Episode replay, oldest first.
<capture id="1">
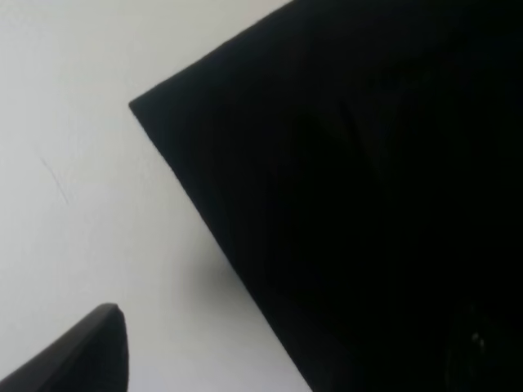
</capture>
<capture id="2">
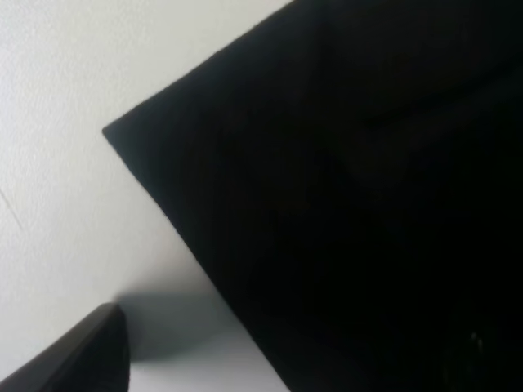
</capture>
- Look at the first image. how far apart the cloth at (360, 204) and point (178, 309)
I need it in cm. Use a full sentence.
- The segment joining the cloth at (360, 204) and point (178, 309) has a length of 6.5 cm.
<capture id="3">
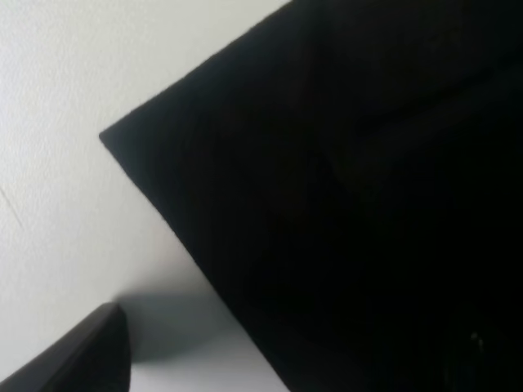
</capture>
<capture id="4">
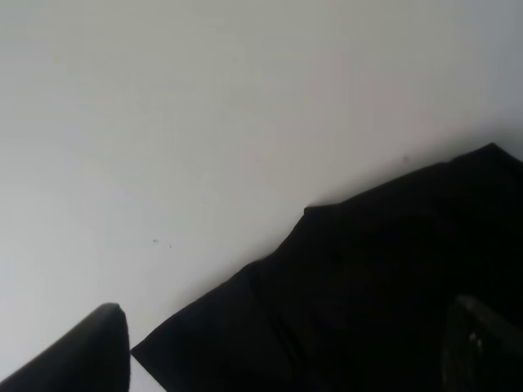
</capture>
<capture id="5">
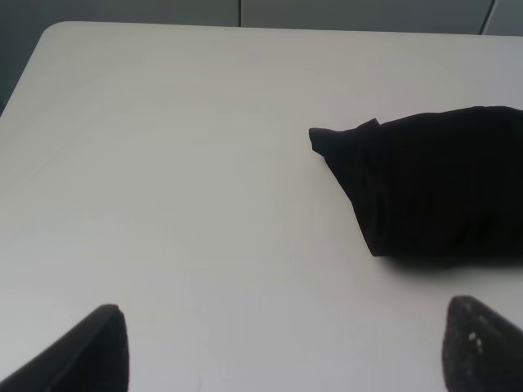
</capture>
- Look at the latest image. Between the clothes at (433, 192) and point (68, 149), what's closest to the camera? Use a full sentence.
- Comparing how far the clothes at (433, 192) and point (68, 149) are from the camera, the nearer is the clothes at (433, 192).
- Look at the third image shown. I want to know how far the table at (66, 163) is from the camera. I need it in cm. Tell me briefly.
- The scene depth at the table at (66, 163) is 11.2 cm.
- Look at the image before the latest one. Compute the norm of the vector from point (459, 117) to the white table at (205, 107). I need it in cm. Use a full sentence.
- Taking depth into account, point (459, 117) and the white table at (205, 107) are 14.8 cm apart.
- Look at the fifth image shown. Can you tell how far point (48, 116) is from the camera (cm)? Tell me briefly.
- The range from the camera to point (48, 116) is 55.5 cm.
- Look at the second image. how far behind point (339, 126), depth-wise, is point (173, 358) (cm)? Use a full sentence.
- Subtracting the depth of point (339, 126) from that of point (173, 358) gives 2.3 cm.
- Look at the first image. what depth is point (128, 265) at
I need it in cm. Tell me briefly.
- The depth of point (128, 265) is 15.1 cm.
